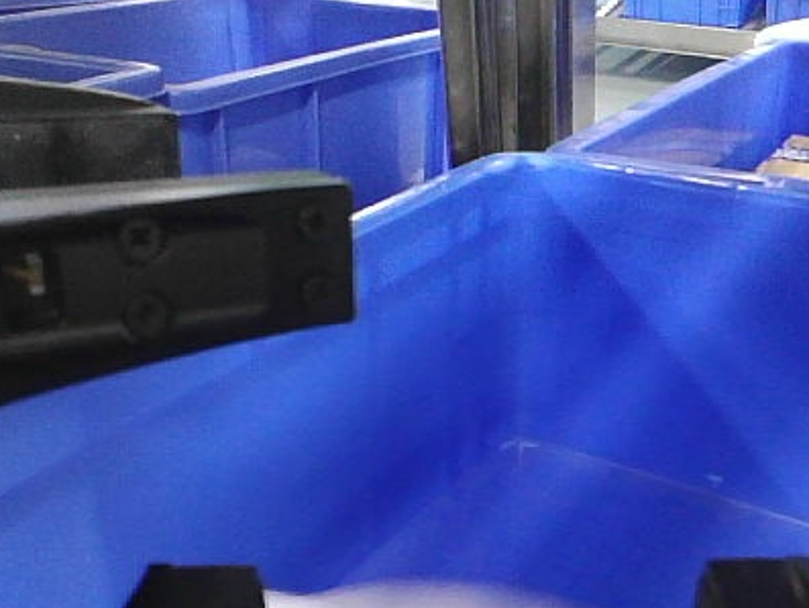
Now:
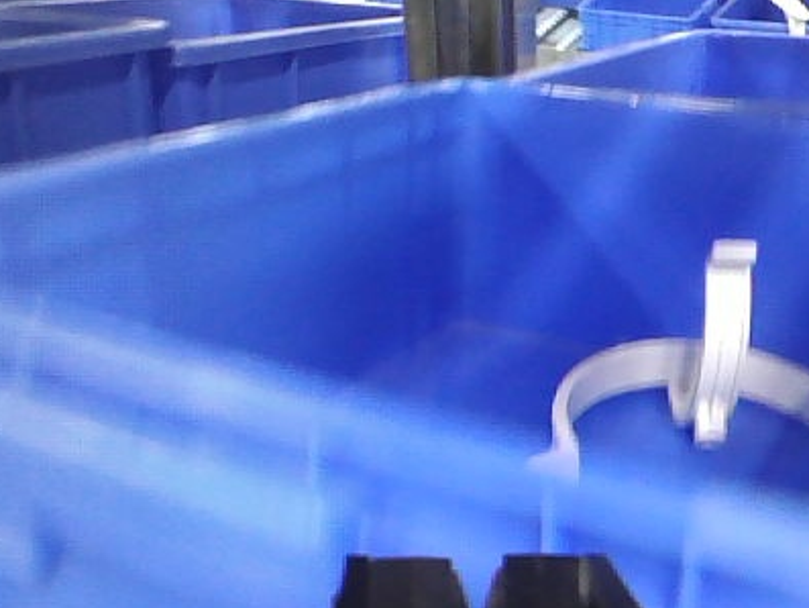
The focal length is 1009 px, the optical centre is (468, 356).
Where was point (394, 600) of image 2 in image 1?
on the gripper
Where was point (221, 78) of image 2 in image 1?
[226, 123]
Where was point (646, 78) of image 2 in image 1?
[728, 108]
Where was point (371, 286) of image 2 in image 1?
[406, 428]
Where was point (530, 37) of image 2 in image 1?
[586, 58]
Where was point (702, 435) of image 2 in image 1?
out of view
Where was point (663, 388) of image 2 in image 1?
hidden
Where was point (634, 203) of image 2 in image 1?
[734, 310]
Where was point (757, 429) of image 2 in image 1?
out of view
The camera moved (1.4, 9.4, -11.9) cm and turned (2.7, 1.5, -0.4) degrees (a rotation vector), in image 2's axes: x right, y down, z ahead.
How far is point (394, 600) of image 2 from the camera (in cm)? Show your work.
In image 1: it moves with the camera, so can't triangulate
Estimated depth ≈ 10.9 cm
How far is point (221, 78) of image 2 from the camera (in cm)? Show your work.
In image 1: (226, 123)
Lens distortion: small
Without the rotation = (226, 123) rotated by (-2.7, -1.5, 0.4) degrees = (202, 169)
Disparity in y = 169 − 78 = 91 px
Pixels from centre = 169 − 356 = -187 px
Depth = (focal length × move down − pixels from centre × move ahead) ÷ disparity = (1009 × 9.4 − (-187) × (-11.9)) ÷ 91 = (9484.6 − 2225.3) ÷ 91 = 7259.3 ÷ 91 = 79.8 cm
